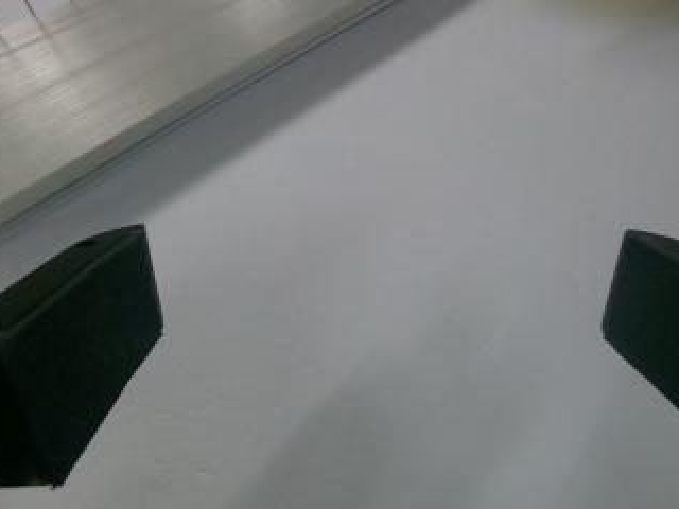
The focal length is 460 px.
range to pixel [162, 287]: 18.1 centimeters
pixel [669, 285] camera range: 7.0 centimeters
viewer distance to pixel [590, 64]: 26.1 centimeters
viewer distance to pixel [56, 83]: 24.5 centimeters
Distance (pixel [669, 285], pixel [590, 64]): 24.2 centimeters
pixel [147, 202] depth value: 20.9 centimeters
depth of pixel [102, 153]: 21.5 centimeters
